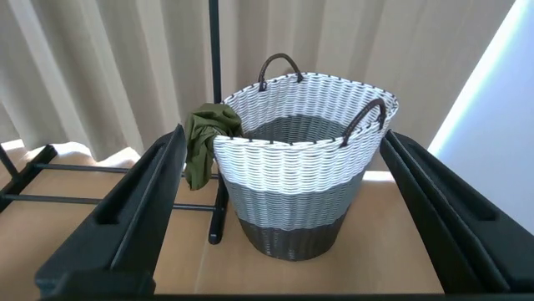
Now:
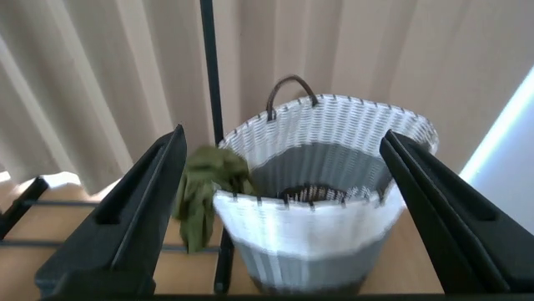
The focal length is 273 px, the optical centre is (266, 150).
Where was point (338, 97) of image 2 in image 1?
[320, 74]
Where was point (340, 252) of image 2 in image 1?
[315, 189]
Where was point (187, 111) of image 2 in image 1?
[188, 86]
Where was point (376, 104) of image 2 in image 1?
[352, 82]
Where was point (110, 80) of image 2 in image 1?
[122, 54]
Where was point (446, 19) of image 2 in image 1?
[410, 10]
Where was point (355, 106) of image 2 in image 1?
[334, 81]
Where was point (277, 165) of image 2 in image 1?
[266, 131]
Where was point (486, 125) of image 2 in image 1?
[446, 105]
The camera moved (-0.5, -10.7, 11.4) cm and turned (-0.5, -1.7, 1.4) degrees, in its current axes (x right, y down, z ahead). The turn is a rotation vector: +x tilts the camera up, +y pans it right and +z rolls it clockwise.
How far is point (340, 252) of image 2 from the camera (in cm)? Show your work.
In image 1: (315, 189)
Lens distortion: small
Corrected for the turn = (315, 189) rotated by (0.5, 1.7, -1.4) degrees = (324, 185)
Parallax in y = 185 - 252 = -67 px
Pixels from centre = 185 - 150 = 35 px
Depth = (focal length * move down - pixels from centre * move ahead) / parallax = (273 * (-10.7) - 35 * 11.4) / (-67) = (-2921.1 - 399) / (-67) = -3320.1 / (-67) = 49.6 cm
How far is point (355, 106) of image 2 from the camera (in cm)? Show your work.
In image 1: (334, 81)
Lens distortion: small
Corrected for the turn = (334, 81) rotated by (0.5, 1.7, -1.4) degrees = (341, 76)
Parallax in y = 76 - 106 = -30 px
Pixels from centre = 76 - 150 = -74 px
Depth = (focal length * move down - pixels from centre * move ahead) / parallax = (273 * (-10.7) - (-74) * 11.4) / (-30) = (-2921.1 - (-843.6)) / (-30) = -2077.5 / (-30) = 69.2 cm
